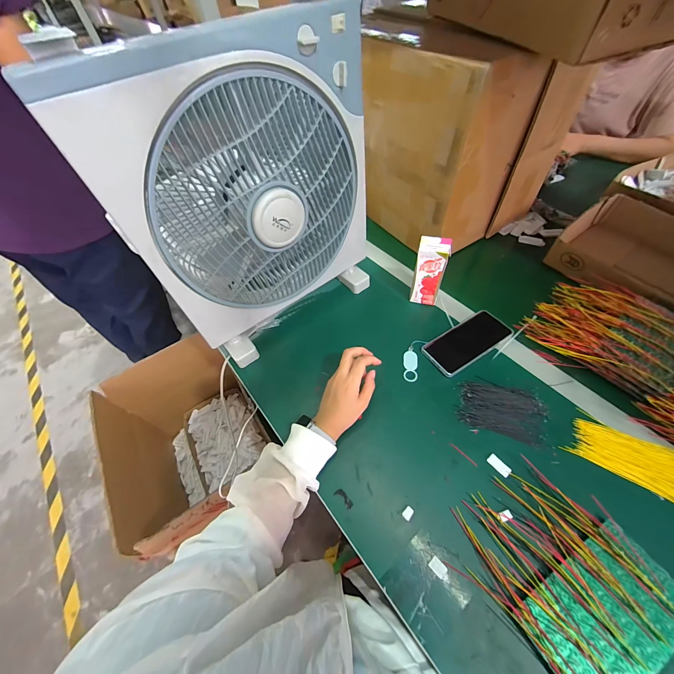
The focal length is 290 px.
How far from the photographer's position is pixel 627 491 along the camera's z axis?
0.396 m

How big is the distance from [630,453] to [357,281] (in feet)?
1.682

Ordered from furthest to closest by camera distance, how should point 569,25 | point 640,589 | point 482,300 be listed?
1. point 482,300
2. point 569,25
3. point 640,589

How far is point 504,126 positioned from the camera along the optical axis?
48.6 centimetres

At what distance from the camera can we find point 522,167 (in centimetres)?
57.6

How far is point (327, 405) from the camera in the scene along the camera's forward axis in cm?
44.1

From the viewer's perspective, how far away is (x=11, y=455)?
120.7 centimetres

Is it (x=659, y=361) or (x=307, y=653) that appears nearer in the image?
(x=307, y=653)

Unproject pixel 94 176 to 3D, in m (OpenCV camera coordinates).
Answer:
(-0.246, -0.163, 0.295)

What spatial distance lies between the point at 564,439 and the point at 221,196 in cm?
58.7

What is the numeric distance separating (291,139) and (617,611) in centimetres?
66.2

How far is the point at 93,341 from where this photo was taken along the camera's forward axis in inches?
59.93

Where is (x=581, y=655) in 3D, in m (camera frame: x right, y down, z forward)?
(0.248, 0.324, 0.295)

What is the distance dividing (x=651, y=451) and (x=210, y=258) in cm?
67.2

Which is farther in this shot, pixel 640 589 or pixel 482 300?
pixel 482 300

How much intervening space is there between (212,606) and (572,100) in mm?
879

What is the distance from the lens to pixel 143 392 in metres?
0.923

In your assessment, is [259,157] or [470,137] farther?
[470,137]

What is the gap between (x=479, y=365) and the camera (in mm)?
505

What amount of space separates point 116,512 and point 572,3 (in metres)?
1.137

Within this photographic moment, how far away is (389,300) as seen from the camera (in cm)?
61.4

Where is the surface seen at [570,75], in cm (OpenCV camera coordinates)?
(38.0, -42.6, 47.3)

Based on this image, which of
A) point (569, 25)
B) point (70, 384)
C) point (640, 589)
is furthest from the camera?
point (70, 384)
